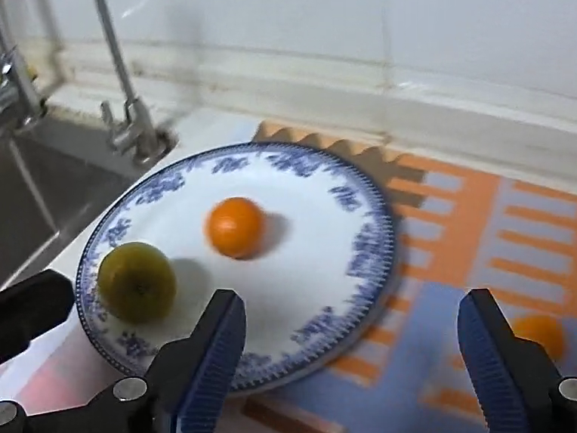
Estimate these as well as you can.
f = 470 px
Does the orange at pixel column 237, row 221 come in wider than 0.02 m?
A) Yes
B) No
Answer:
A)
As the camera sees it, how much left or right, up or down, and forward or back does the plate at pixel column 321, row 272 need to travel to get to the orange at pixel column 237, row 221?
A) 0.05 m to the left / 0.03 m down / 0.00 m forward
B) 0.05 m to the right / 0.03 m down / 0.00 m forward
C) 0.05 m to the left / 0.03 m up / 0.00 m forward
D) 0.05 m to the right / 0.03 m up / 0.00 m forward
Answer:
C)
